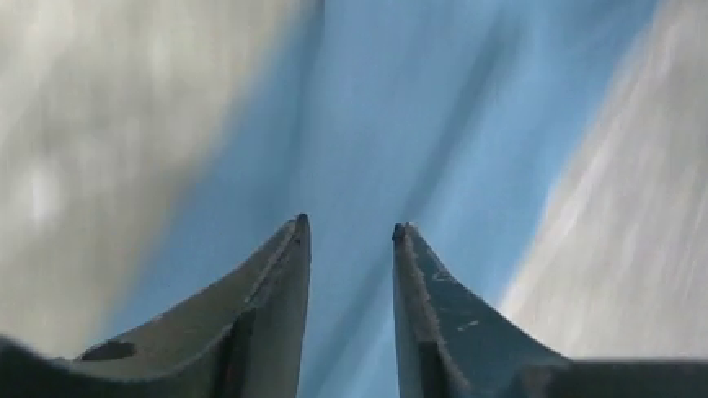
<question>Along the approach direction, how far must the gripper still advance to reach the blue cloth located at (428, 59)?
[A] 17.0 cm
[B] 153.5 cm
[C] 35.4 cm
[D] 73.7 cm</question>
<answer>A</answer>
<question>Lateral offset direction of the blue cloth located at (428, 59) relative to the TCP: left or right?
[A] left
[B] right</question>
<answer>B</answer>
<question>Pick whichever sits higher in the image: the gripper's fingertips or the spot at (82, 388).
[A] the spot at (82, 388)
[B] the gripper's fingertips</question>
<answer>B</answer>
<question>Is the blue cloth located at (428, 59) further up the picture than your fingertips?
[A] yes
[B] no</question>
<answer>A</answer>
